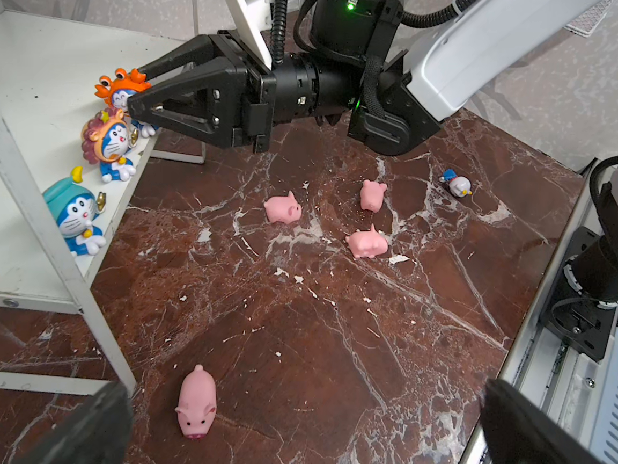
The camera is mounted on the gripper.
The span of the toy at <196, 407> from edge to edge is 0.032 m.
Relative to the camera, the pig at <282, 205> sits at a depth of 0.459 m.
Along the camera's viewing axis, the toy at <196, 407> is 0.301 m out.
